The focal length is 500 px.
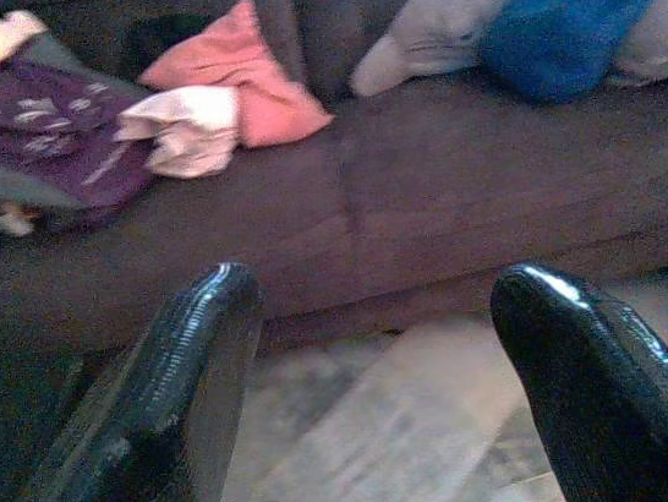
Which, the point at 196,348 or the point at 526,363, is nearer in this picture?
the point at 196,348

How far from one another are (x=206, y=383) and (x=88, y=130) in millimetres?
886

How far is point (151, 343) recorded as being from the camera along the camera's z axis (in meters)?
0.069

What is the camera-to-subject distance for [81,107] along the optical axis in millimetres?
854

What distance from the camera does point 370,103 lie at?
1020 millimetres

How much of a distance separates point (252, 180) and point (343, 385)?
0.428 metres

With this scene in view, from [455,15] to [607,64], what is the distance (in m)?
0.296

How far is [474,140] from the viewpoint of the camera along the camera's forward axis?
834 mm

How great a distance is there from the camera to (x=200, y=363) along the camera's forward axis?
0.218ft

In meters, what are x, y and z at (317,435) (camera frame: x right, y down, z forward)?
(-0.029, 0.330, 0.892)

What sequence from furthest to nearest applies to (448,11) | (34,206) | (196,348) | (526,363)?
(448,11), (34,206), (526,363), (196,348)

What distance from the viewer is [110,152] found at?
82.8 cm

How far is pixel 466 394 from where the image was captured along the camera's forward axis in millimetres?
905

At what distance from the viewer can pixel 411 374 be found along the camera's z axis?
96.1cm

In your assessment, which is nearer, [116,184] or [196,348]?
[196,348]

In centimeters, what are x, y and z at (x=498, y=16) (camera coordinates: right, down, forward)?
(30.9, -44.0, 91.9)

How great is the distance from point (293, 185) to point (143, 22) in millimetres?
494
